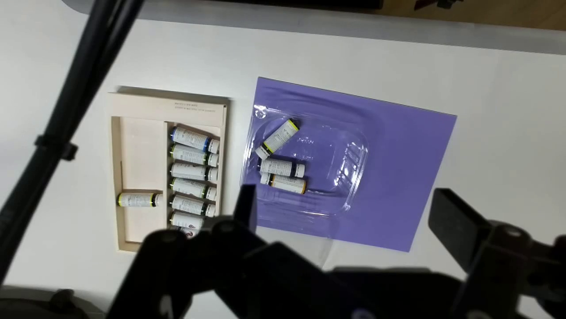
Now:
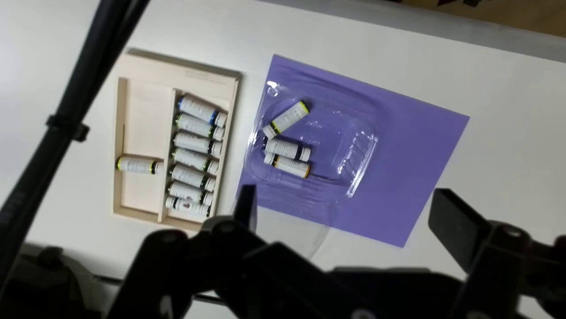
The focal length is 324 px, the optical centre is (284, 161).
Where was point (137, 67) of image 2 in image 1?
[128, 104]
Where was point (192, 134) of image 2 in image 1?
[188, 163]
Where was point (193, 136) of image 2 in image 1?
[189, 165]
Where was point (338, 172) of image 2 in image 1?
[335, 184]
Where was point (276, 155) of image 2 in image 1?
[271, 174]
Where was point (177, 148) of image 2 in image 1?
[174, 178]
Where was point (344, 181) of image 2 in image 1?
[341, 193]
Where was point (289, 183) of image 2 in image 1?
[288, 200]
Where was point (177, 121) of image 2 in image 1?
[171, 152]
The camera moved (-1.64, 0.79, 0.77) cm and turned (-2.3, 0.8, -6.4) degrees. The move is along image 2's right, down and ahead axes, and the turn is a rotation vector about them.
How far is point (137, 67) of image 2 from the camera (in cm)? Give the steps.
Same point in image 1: (128, 104)
Lens distortion: small
Corrected for the turn = (128, 104) rotated by (2.3, -0.8, 6.4) degrees = (129, 72)
Parallax in x = 129 - 137 = -8 px, too small to triangulate
Depth ≈ 48.7 cm
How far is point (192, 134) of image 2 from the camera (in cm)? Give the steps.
Same point in image 1: (188, 163)
Lens distortion: small
Corrected for the turn = (188, 163) rotated by (2.3, -0.8, 6.4) degrees = (184, 139)
Parallax in x = 184 - 192 = -8 px, too small to triangulate
Depth ≈ 53.6 cm
